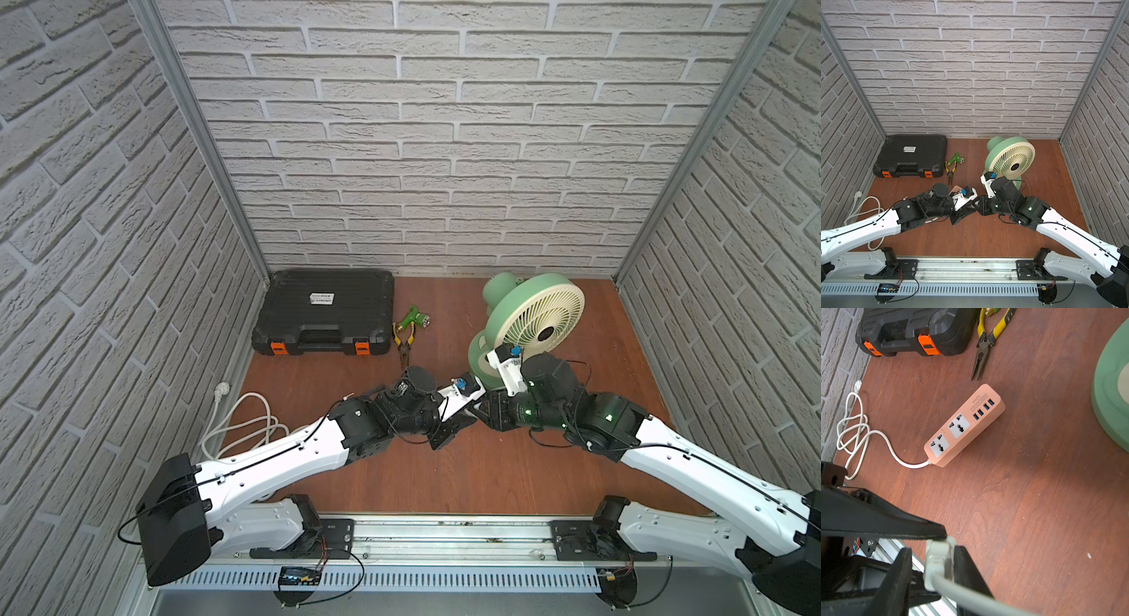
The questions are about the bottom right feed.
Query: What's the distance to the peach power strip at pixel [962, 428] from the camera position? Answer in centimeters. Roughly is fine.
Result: About 31 cm
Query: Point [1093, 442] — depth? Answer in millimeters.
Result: About 266 mm
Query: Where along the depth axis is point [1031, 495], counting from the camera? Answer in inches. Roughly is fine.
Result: About 11 in
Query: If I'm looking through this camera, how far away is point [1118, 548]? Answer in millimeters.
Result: About 244 mm
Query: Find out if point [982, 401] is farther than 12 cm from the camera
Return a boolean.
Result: True
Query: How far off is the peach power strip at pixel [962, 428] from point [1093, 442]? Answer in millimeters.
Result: About 182 mm
